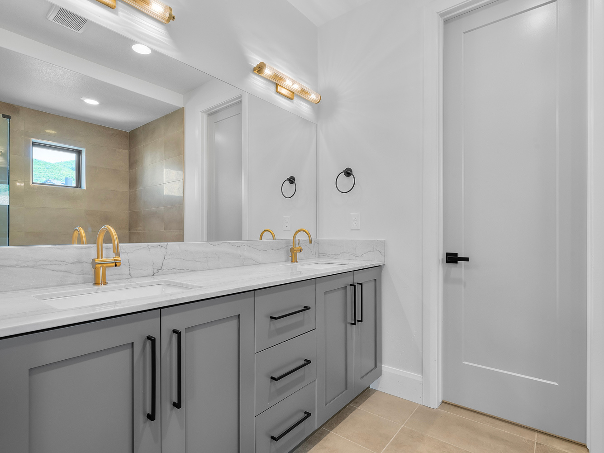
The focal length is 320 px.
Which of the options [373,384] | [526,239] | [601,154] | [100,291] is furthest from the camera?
[373,384]

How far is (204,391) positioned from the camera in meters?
1.05

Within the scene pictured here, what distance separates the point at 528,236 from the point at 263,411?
157 cm

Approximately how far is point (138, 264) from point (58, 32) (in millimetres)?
947

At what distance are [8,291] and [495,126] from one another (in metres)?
2.32

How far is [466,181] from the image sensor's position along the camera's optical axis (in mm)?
1890

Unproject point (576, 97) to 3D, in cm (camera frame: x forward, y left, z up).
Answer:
(158, -136, 64)

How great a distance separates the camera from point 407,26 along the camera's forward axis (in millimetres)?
2045

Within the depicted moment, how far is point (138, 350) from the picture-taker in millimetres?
899

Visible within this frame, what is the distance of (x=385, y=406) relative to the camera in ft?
6.26

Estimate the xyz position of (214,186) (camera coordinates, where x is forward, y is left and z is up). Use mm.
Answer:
(1791, 483, 219)

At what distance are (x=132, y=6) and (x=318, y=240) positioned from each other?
1713 mm

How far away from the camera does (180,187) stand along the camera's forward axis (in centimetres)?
161

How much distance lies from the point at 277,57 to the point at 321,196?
1.01 meters

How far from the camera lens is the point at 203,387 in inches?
41.3

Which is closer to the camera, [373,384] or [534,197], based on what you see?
[534,197]

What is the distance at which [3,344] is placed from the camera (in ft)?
2.26

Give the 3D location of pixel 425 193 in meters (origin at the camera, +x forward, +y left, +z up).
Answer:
(1.94, -0.74, 0.20)

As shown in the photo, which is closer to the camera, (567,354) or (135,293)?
(135,293)

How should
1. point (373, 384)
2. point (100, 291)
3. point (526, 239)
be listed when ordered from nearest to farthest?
point (100, 291) < point (526, 239) < point (373, 384)

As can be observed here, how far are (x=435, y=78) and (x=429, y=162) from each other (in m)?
0.50

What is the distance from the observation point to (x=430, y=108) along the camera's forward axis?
1930 mm

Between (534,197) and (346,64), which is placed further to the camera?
(346,64)
